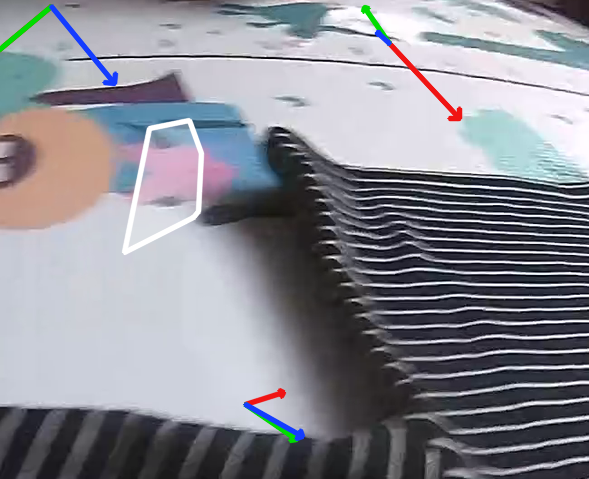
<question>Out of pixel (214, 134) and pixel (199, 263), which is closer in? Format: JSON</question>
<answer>{"answer": "pixel (199, 263)"}</answer>
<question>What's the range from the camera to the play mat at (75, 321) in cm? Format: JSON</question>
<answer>{"answer_cm": 26.5}</answer>
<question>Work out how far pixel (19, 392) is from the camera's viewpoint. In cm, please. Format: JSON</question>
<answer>{"answer_cm": 22.6}</answer>
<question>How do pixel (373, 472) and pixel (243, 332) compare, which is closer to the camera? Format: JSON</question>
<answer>{"answer": "pixel (373, 472)"}</answer>
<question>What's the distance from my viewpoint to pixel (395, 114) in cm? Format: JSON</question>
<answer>{"answer_cm": 54.1}</answer>
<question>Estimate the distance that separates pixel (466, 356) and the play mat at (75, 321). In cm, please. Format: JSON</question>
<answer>{"answer_cm": 16.4}</answer>
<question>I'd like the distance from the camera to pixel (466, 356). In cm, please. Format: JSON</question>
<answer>{"answer_cm": 27.4}</answer>
